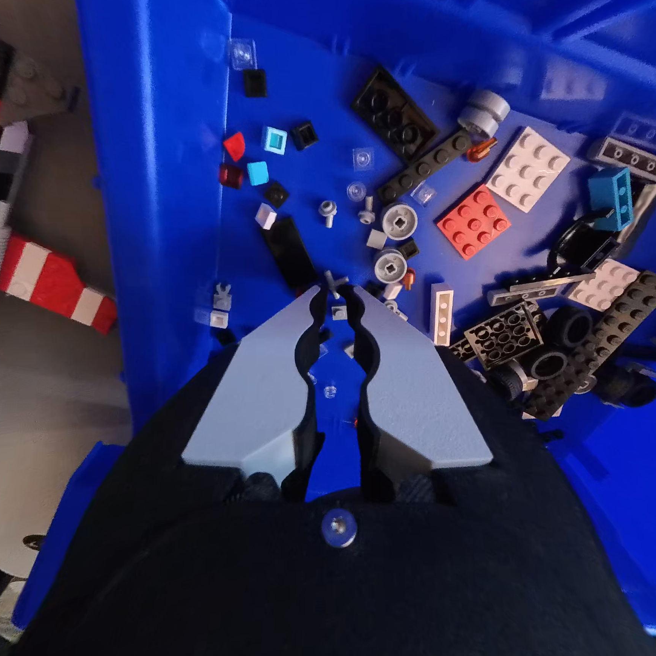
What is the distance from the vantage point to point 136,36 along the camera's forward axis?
0.068 meters

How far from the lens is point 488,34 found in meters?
0.069

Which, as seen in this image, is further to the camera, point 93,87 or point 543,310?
point 543,310

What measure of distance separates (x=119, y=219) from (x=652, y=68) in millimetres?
142

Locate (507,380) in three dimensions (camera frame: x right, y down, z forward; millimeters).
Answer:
(97, 28, 160)

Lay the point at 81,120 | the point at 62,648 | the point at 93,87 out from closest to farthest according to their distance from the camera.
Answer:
the point at 62,648, the point at 93,87, the point at 81,120

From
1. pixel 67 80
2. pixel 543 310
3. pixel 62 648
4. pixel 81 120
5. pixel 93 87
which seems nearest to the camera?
pixel 62 648

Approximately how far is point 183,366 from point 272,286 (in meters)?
0.055

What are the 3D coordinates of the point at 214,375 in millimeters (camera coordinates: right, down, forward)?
(-31, 13, 87)

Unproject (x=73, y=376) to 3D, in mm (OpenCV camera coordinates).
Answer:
(-151, 29, 190)

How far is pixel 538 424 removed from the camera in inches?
7.94

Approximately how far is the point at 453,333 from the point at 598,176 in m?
0.090

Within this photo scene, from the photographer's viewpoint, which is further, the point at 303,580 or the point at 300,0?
the point at 300,0

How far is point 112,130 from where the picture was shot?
0.257 ft

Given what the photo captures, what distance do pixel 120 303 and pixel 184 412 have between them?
0.054 m

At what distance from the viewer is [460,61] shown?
0.282 ft

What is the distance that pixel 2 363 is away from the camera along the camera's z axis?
7.24 inches

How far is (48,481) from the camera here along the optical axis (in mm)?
247

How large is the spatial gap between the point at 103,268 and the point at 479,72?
0.573 feet

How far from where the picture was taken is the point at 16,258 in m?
0.130

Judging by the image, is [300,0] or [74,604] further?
[300,0]

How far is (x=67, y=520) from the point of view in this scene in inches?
5.60

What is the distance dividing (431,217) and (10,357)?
241mm
